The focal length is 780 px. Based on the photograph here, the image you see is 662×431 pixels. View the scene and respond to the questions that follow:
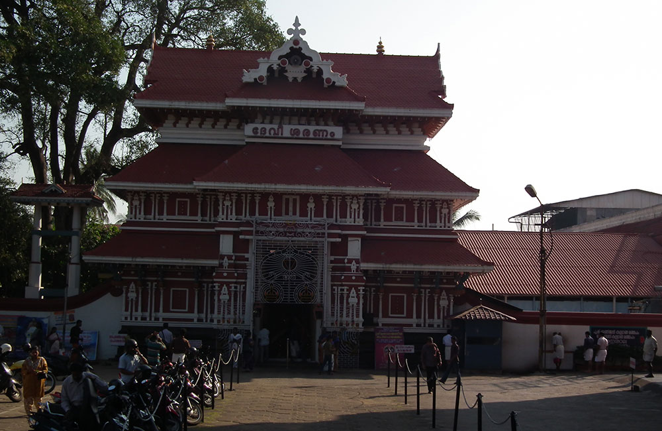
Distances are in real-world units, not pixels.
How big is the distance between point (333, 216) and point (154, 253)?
6269mm

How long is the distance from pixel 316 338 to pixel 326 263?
266 centimetres

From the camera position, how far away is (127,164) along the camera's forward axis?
3706 centimetres

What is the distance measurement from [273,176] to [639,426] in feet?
48.3

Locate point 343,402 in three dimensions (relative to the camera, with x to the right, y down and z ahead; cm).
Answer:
(29, 439, 1823)

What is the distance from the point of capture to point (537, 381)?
78.6ft

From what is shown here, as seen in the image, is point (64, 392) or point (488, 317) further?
point (488, 317)

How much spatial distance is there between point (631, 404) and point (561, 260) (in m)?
18.9

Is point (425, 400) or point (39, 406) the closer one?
point (39, 406)

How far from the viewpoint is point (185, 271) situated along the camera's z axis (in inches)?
1073

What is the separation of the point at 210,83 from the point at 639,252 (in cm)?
2263

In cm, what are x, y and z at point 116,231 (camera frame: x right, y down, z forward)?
(-1077, 78, 3894)

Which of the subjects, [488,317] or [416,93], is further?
[416,93]

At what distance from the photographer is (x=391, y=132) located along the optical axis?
30062 millimetres

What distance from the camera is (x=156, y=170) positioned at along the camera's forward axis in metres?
28.0

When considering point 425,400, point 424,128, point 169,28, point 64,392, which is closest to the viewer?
point 64,392

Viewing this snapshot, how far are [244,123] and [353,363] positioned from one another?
31.7 ft

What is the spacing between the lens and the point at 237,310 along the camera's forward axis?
26406 millimetres

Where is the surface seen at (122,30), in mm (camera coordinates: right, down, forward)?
(-10216, -9047, 38094)

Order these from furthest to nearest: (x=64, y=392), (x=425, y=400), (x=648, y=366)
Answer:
(x=648, y=366)
(x=425, y=400)
(x=64, y=392)

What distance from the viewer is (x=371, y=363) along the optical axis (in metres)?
26.8

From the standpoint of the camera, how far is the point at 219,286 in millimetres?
26422

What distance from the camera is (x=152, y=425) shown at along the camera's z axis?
12.5 meters
